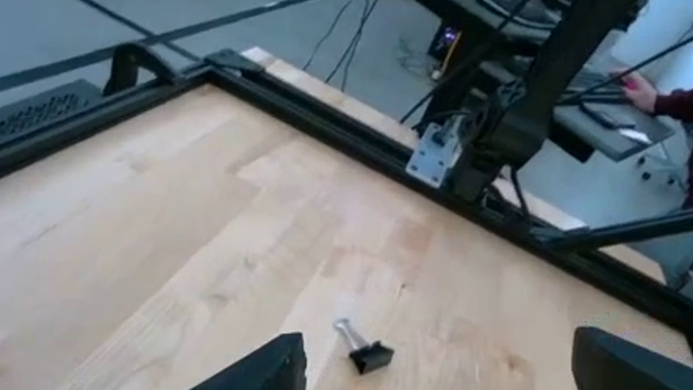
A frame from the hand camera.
Q1. What 3D move, in the hand's own frame, puts the fingertips on the tiny black clip near x=366, y=351? Tell me briefly.
A1. 1.2 inches left, 6.3 inches down and 10.6 inches forward, gripper frame.

